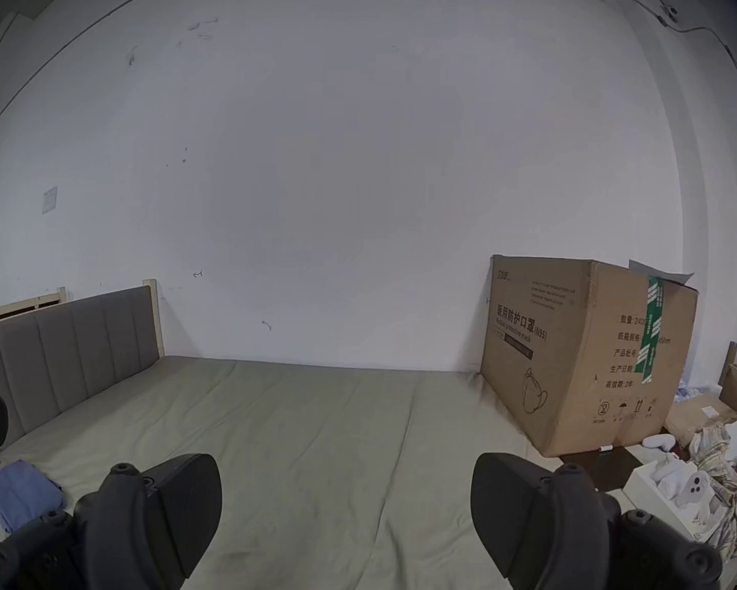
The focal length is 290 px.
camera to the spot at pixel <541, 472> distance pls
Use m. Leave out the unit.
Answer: 0.070
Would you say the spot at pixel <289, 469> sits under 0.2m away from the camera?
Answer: no
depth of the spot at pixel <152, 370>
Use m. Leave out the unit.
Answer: 0.980
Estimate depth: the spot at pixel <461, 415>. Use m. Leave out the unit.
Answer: 0.797
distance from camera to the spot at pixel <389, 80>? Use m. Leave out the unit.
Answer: 1.032
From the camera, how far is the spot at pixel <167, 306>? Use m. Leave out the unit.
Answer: 1.161
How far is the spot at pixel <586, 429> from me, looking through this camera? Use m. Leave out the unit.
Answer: 0.567
